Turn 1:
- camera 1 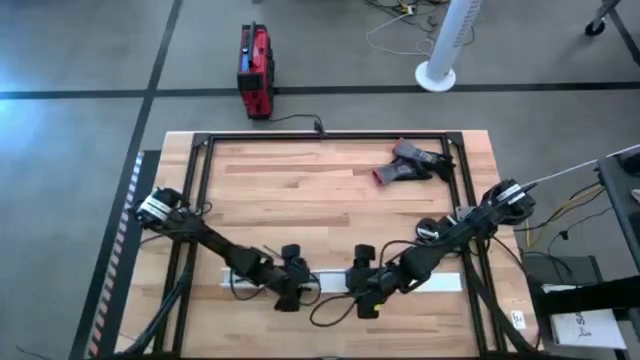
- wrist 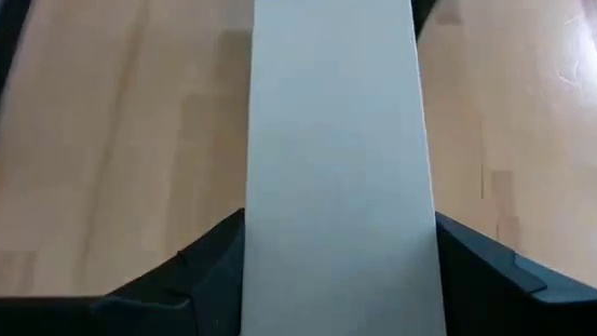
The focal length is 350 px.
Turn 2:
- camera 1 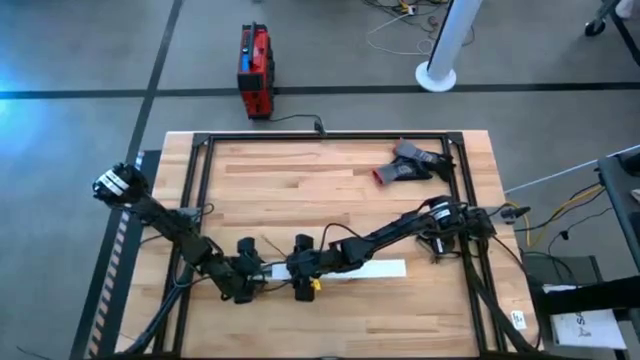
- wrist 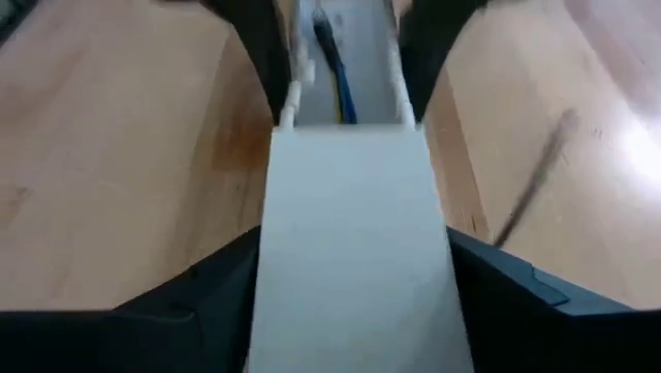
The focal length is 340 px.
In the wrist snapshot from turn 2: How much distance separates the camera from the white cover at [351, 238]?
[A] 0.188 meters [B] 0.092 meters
B

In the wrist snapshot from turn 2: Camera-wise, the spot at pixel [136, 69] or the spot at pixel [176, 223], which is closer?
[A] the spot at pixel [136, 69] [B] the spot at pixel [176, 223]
B

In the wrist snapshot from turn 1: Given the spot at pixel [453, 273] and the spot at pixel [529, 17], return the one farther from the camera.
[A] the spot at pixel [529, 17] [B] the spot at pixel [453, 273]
A

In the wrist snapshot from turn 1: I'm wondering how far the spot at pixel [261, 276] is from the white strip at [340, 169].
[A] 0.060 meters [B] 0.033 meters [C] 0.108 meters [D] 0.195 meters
B

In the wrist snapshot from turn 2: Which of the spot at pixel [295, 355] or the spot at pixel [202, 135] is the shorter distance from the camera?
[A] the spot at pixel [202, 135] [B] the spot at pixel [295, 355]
B

